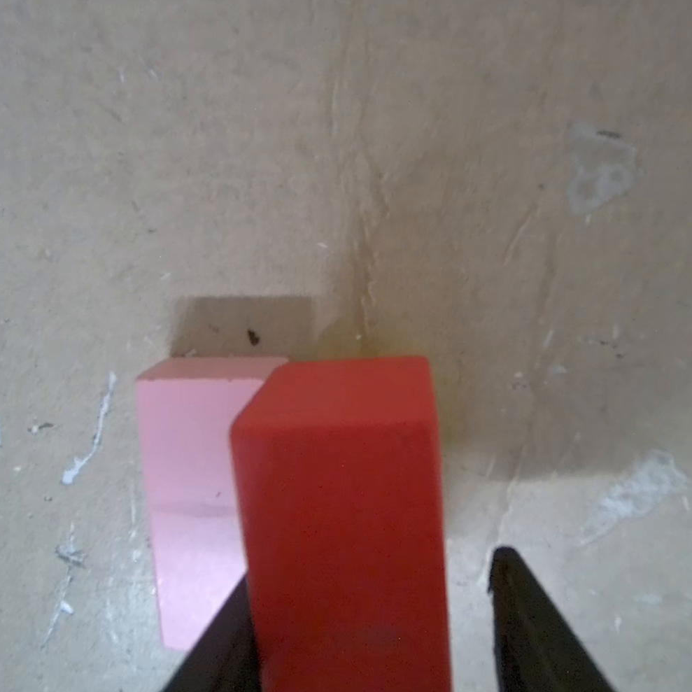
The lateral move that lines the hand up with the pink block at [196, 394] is 4 centimetres to the left.
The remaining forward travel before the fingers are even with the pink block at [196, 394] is 2 centimetres.
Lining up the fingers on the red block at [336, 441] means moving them 1 centimetre to the left and 4 centimetres up.
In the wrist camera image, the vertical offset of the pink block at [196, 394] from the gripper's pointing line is 3 centimetres up.
